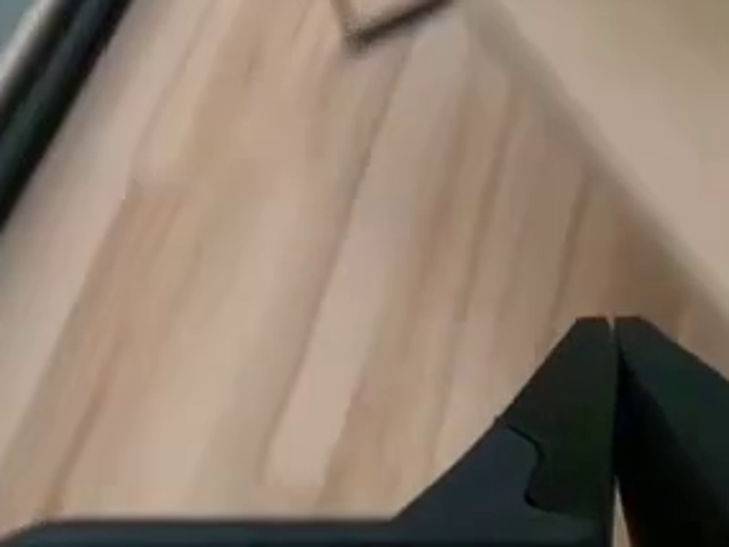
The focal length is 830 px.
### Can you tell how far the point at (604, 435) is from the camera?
That's 0.071 m.

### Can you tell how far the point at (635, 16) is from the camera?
That's 0.212 m.

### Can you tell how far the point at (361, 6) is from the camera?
That's 0.387 m.

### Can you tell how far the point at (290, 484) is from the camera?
That's 0.314 m.

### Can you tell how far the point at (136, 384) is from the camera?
That's 0.332 m.

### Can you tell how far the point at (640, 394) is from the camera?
That's 0.082 m.

